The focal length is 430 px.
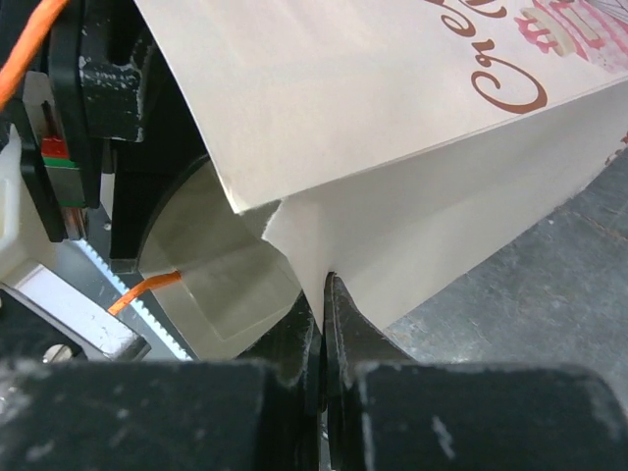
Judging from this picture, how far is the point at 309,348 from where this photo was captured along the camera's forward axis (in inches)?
3.34

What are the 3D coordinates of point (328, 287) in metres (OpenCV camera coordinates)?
(0.005, 0.016, 0.129)

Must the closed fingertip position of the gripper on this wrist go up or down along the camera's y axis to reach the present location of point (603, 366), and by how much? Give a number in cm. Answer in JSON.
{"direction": "down", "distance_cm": 7.8}

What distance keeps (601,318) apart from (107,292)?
478 millimetres

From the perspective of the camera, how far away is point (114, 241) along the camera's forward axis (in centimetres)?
18.7

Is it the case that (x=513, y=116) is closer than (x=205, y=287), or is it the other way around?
(x=513, y=116)

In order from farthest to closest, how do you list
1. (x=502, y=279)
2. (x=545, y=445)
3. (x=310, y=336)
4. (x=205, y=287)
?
(x=502, y=279)
(x=205, y=287)
(x=310, y=336)
(x=545, y=445)

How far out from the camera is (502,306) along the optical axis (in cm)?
32.6

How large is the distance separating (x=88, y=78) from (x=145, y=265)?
0.352 ft

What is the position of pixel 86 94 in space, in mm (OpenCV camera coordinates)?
(-56, -35, 106)

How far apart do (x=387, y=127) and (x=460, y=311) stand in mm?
260

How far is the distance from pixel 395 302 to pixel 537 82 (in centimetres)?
10.3

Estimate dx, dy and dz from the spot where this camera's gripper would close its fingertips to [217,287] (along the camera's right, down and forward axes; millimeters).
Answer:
(-49, 7, 50)

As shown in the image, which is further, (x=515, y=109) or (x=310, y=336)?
(x=515, y=109)

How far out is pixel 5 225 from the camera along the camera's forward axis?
105mm

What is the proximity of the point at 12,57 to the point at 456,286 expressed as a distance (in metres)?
0.315

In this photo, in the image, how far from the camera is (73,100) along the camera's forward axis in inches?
4.18

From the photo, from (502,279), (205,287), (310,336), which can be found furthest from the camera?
(502,279)

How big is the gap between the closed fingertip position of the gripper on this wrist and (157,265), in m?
0.091

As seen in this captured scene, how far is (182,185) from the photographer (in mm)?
204

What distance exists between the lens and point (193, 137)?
0.207 meters

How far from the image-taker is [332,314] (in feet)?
0.346

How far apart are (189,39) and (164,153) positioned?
0.110 metres

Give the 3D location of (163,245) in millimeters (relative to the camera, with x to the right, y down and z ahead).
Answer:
(-71, 5, 202)

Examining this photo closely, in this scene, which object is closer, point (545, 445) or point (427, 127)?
point (545, 445)

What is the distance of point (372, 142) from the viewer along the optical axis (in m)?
0.113

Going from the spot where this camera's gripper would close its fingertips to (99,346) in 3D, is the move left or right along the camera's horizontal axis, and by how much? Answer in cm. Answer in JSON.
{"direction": "left", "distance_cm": 6.0}
